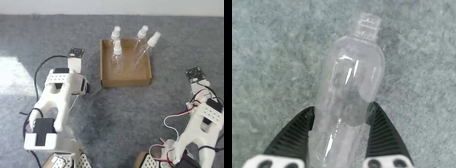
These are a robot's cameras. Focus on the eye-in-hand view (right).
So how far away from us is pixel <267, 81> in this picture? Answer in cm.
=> 14.3 cm
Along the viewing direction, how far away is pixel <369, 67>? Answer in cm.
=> 15.0 cm
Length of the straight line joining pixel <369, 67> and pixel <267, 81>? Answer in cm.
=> 9.5 cm
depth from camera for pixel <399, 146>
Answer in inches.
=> 3.4 in
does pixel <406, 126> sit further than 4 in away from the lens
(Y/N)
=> Y
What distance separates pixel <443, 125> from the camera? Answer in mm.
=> 218 mm
